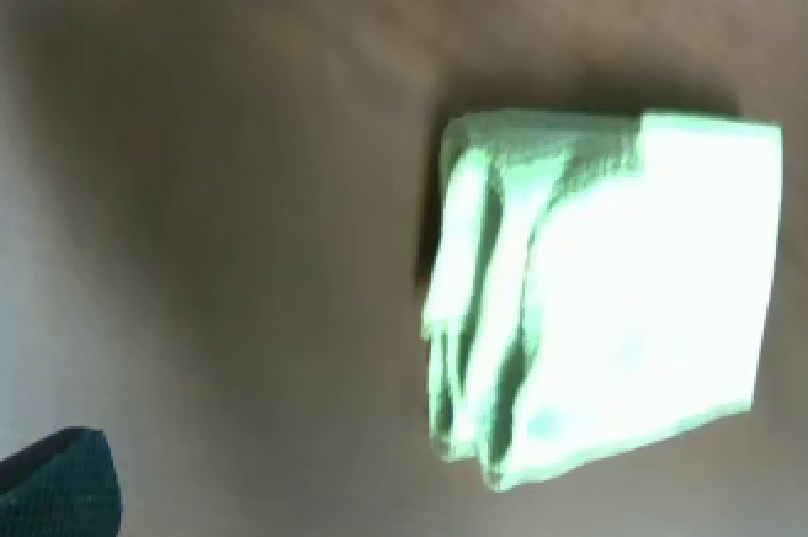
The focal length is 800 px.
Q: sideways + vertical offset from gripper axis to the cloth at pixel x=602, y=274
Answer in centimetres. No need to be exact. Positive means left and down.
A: -4, 7
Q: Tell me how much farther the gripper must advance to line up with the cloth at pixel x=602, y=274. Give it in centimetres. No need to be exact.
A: 15
